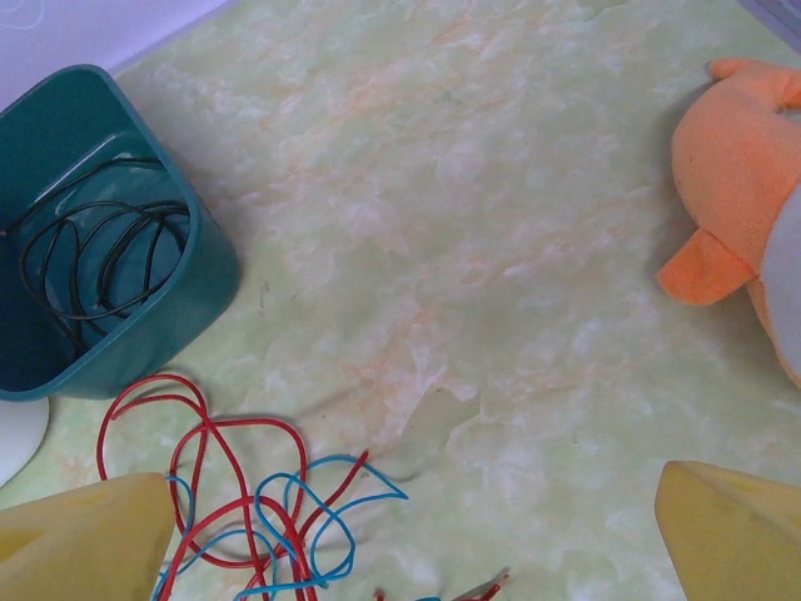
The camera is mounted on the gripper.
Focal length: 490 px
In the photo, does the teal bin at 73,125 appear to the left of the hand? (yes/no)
yes
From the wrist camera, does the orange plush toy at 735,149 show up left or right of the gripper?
right
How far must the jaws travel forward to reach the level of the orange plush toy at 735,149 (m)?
0.159 m
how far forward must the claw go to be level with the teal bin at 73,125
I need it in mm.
345 mm
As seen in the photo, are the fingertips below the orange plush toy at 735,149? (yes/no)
yes
